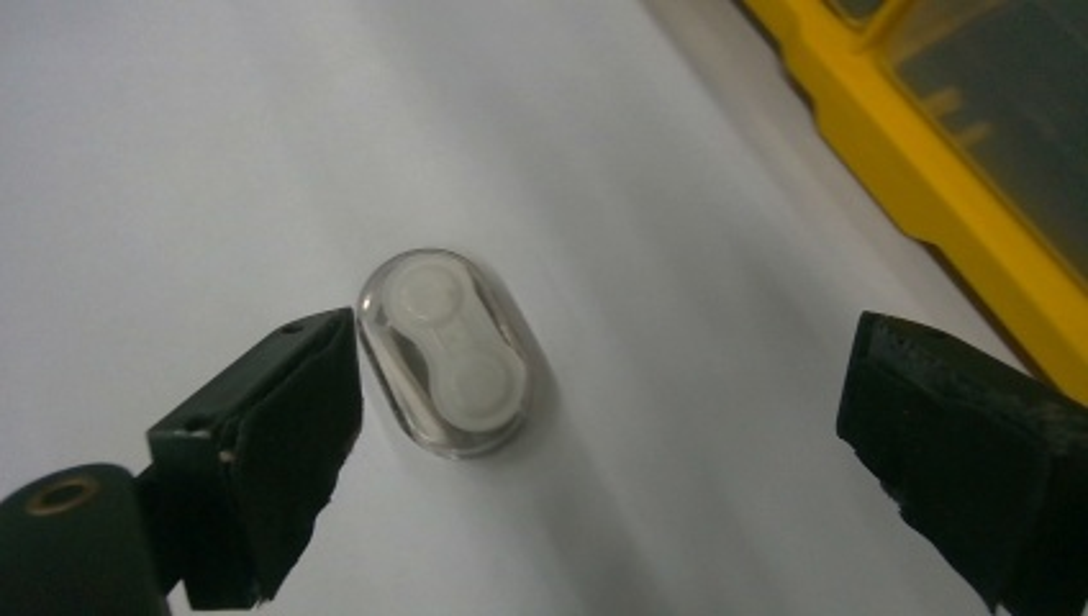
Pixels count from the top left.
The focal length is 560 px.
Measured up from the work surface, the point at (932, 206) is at 20mm.
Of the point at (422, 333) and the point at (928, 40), the point at (928, 40) is higher.
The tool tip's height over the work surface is 68mm.
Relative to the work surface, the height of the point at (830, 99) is 16mm.
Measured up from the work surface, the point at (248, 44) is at 0mm.
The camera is 177mm above the work surface.
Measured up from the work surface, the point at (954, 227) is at 21mm.
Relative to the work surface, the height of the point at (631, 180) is 0mm.
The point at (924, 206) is 17mm above the work surface.
